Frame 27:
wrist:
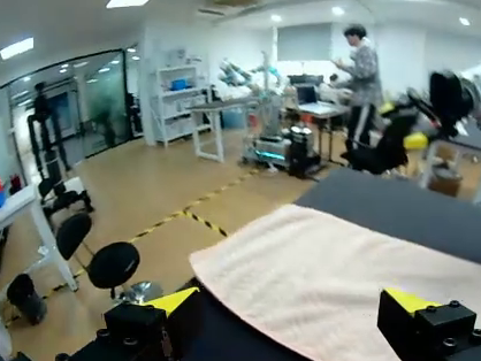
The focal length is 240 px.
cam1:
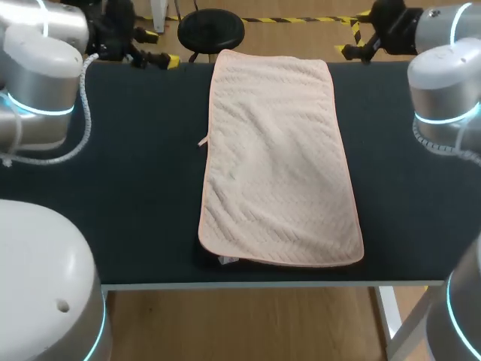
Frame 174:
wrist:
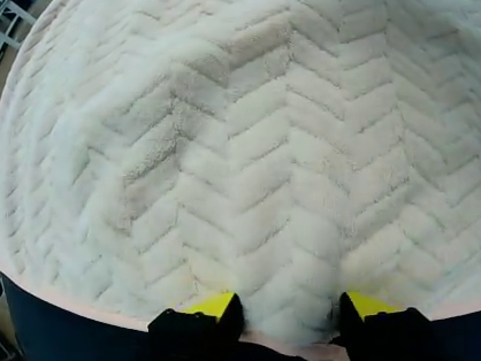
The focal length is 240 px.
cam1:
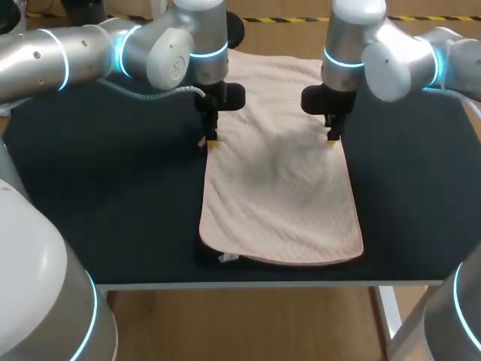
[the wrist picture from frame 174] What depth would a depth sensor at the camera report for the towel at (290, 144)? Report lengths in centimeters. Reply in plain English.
It's about 10 cm away.
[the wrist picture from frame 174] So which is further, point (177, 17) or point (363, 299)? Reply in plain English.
Point (177, 17), I'd say.
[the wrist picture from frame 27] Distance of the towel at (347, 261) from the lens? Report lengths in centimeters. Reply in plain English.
The camera is 40 cm from the towel at (347, 261).
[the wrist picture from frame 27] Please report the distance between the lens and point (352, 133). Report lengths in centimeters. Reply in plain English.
Maybe 197 cm.
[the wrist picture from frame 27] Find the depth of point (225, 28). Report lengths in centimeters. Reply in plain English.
Its depth is about 361 cm.
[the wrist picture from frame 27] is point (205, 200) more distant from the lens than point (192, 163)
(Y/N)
N
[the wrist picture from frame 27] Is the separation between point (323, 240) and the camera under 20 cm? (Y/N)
N
